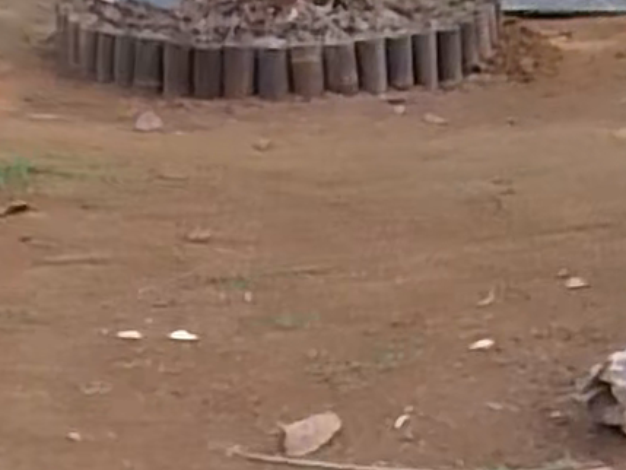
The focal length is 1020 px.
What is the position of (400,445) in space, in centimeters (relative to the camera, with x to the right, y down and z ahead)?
(11.0, 26.3, 128.6)

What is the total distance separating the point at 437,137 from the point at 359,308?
994mm

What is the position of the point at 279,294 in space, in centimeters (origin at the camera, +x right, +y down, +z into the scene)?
(-5.4, 9.7, 170.5)

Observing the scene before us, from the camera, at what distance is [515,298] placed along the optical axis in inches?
64.52

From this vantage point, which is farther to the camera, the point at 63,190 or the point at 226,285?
the point at 63,190

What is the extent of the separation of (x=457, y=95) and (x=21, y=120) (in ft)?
3.96

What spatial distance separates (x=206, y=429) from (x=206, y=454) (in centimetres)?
6.1

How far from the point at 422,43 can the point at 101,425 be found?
1873 mm

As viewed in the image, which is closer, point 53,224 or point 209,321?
point 209,321

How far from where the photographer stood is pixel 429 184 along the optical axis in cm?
220.0

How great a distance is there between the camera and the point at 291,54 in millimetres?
2823

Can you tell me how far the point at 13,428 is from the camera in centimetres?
131.4

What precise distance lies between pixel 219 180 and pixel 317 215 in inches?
11.85

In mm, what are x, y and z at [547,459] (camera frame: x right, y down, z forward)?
(287, 273, 1239)

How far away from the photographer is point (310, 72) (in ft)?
9.29

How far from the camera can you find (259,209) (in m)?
2.04

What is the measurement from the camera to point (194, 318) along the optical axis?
1621mm

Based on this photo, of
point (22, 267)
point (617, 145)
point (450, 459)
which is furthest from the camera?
point (617, 145)

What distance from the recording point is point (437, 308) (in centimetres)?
160.2

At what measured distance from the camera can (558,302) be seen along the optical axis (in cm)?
161.1

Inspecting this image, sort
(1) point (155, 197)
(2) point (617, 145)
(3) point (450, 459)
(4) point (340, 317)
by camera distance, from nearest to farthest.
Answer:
(3) point (450, 459) < (4) point (340, 317) < (1) point (155, 197) < (2) point (617, 145)

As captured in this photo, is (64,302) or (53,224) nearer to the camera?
(64,302)

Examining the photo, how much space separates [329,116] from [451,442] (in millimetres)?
1543
